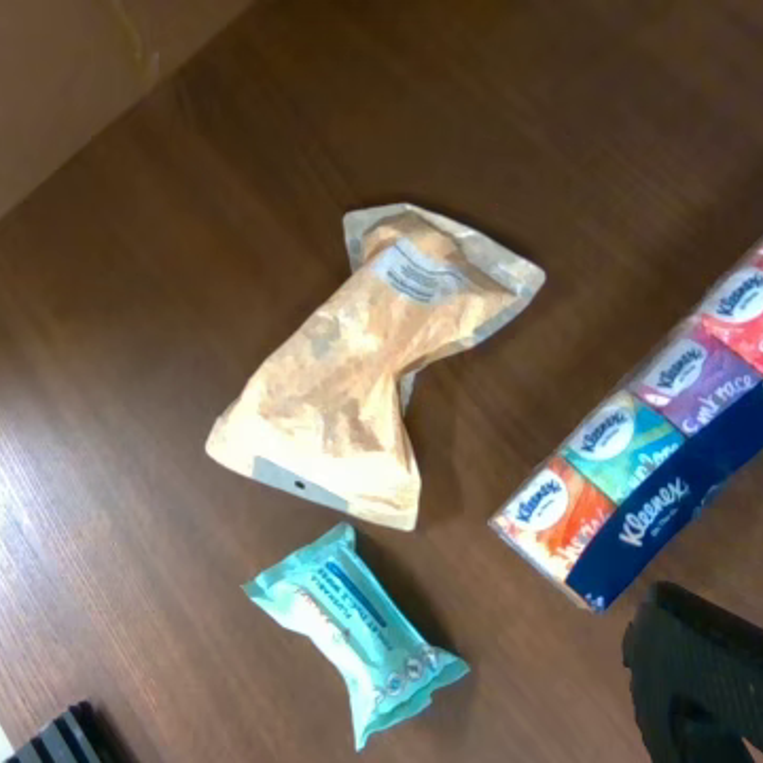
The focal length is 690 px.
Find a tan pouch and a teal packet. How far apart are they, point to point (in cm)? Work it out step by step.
Tan pouch: at (310, 435), depth ≈ 44.7 cm
Teal packet: at (316, 592), depth ≈ 40.8 cm
Offset across the image ≈ 9.0 cm
Depth offset = 44.7 − 40.8 = 3.9 cm
Total distance = √(offset across the image² + depth offset²) = √(9.0² + 3.9²) = 9.8 cm
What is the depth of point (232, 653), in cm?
44.9
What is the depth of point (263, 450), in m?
0.461
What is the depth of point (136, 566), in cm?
47.7
